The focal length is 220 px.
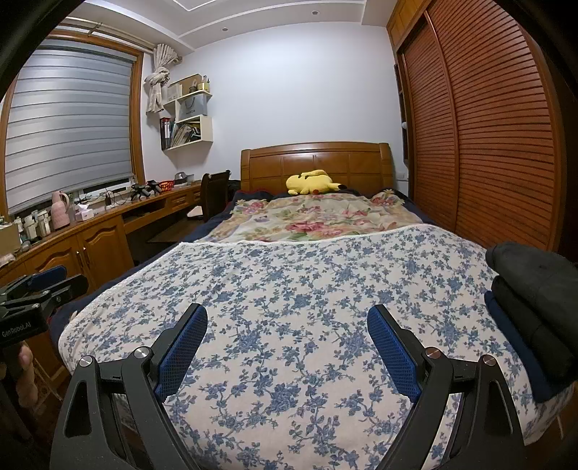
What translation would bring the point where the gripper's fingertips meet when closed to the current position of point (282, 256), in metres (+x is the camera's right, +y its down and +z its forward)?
(-0.008, 0.000, 0.574)

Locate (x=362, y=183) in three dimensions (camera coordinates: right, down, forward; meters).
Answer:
(0.690, -0.544, 1.860)

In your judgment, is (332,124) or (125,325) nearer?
(125,325)

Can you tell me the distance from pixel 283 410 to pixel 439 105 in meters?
1.095

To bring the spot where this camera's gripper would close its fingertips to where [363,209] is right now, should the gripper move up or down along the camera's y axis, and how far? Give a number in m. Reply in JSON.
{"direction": "up", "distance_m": 0.228}

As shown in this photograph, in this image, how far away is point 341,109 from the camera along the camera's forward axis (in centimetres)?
177.8

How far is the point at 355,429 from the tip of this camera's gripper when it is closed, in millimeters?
207

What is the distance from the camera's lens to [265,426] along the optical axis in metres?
0.214

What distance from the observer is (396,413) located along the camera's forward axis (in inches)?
7.63

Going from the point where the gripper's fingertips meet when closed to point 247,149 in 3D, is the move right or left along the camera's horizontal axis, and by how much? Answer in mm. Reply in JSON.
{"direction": "left", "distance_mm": 364}

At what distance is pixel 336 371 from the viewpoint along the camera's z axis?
291mm

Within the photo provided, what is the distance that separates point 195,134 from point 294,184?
1238 millimetres

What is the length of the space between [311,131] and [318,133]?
0.071 metres

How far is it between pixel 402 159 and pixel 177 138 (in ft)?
7.560

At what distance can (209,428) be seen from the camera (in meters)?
0.210

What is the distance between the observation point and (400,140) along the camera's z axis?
176.9cm

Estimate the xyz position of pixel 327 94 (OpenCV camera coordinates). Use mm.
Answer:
(404, -1419, 1746)

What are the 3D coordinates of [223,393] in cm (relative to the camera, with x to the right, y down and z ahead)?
(-9.0, 21.6, 26.7)

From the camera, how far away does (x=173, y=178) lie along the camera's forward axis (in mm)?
2228

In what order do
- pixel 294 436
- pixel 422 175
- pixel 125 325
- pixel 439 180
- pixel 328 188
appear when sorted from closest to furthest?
pixel 294 436 → pixel 125 325 → pixel 439 180 → pixel 422 175 → pixel 328 188

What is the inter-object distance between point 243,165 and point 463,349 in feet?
6.871

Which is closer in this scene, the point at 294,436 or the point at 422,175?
the point at 294,436

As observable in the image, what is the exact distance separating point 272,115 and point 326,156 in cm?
65.1

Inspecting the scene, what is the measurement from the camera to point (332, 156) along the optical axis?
186.1 cm

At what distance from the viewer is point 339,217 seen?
40.91 inches

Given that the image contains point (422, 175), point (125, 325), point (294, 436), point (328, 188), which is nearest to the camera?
point (294, 436)

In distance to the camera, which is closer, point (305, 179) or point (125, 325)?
point (125, 325)
